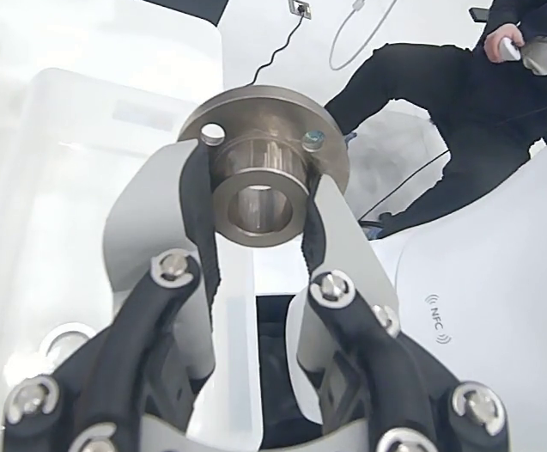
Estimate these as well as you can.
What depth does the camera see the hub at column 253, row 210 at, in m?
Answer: 0.126 meters.
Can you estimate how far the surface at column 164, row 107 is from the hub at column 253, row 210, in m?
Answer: 0.301 meters.
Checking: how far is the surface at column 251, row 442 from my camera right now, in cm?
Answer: 38.1 centimeters.
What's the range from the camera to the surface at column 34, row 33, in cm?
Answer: 43.9 centimeters.
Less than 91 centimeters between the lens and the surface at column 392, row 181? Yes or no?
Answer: No.
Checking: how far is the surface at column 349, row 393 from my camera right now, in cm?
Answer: 8.3 centimeters.
